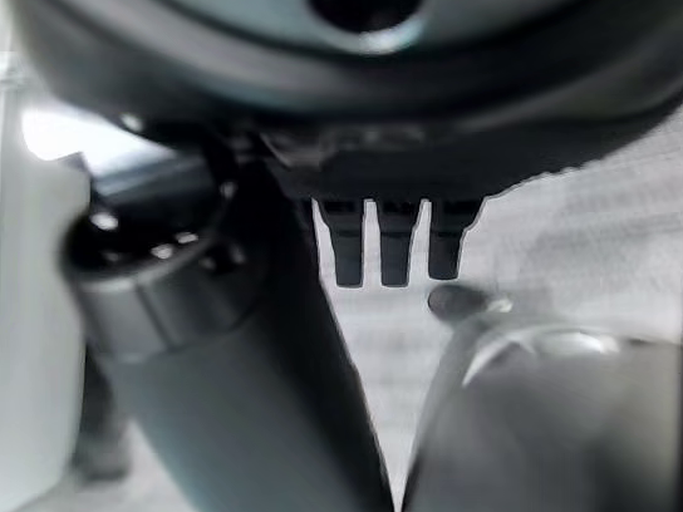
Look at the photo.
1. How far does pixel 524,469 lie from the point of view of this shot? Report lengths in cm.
12.0 cm or so.
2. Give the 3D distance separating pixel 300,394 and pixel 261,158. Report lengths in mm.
41 mm
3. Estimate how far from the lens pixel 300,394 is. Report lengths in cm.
Around 6.6 cm.
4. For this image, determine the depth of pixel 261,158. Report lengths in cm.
Depth: 6.2 cm.
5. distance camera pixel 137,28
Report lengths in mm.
Its depth is about 49 mm.
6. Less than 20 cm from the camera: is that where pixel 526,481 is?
Yes
